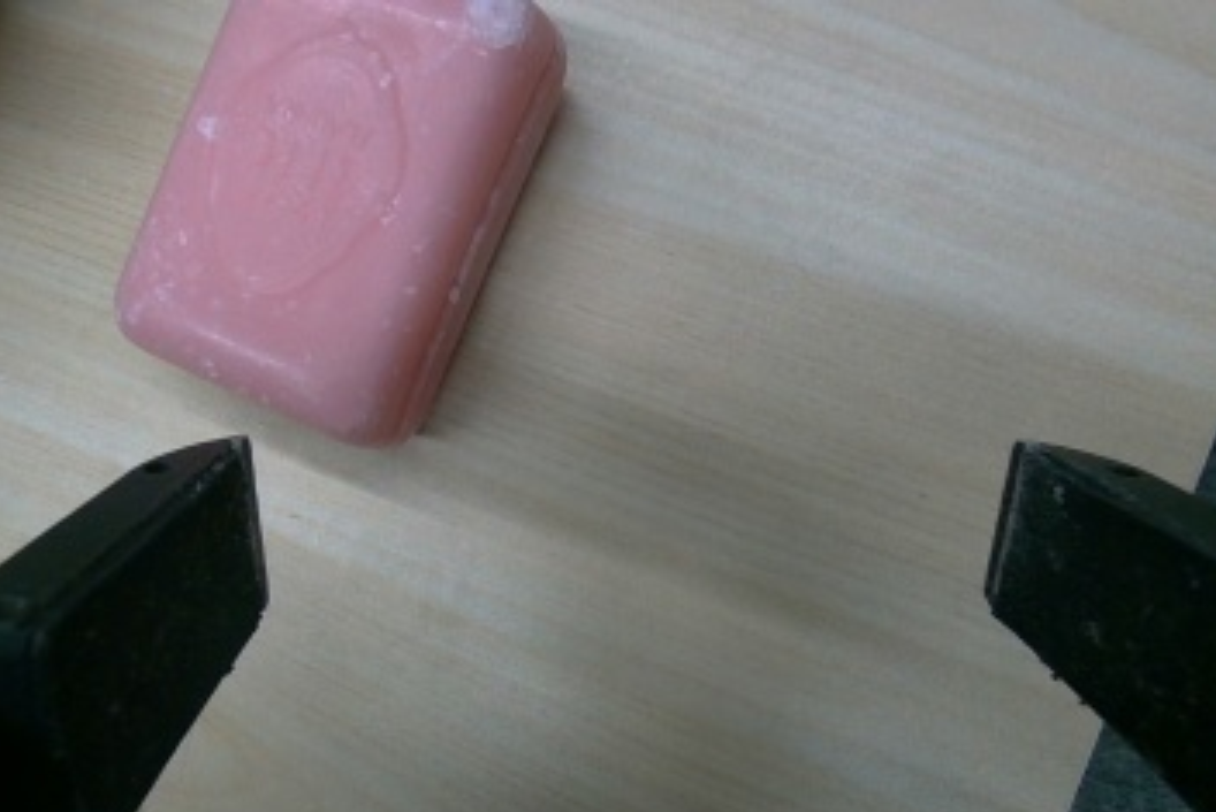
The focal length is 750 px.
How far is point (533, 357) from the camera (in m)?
0.143
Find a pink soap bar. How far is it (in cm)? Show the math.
Position in the image: (367, 115)
Opposite edges: (189, 117), (495, 244)
Apparent size = √((495 - 189)² + (244 - 117)²) = 331 px
Physical size ≈ 5.5 cm
Distance = focal length · physical size / apparent size = 750 · 5.5 / 331 = 12.5 cm
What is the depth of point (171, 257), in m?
0.123
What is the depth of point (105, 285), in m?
0.157
